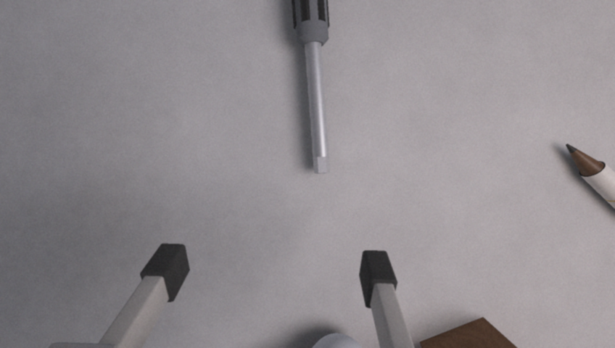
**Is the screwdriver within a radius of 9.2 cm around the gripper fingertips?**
no

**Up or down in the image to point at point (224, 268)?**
down

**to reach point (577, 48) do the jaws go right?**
yes

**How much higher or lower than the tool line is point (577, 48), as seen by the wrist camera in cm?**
up 7.6 cm

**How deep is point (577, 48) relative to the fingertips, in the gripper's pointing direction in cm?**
10.8 cm

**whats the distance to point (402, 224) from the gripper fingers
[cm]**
10.2 cm

